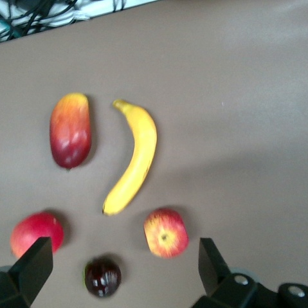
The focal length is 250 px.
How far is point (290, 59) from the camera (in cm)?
40.7
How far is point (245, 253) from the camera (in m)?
0.427
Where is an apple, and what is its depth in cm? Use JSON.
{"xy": [165, 231], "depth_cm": 36.9}
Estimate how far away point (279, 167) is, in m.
0.417
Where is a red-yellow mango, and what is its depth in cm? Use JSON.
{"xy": [70, 129], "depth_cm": 37.9}
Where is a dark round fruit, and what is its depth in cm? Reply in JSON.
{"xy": [102, 276], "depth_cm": 39.2}
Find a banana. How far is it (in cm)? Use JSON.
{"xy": [135, 157], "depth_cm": 39.3}
